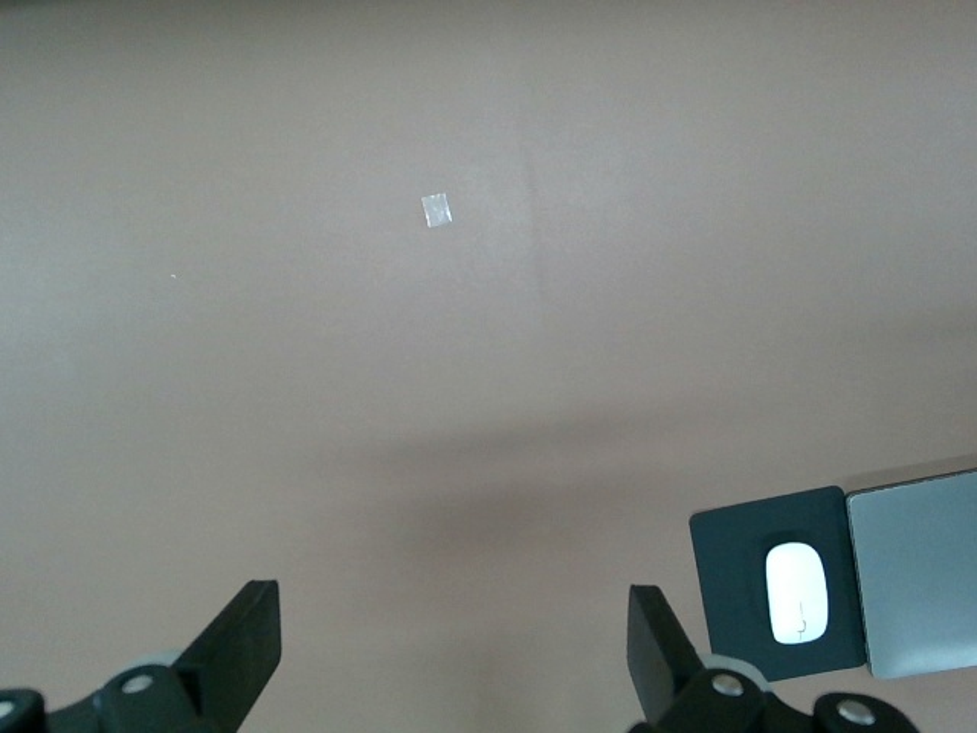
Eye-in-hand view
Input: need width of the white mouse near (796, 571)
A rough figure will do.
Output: 6 cm
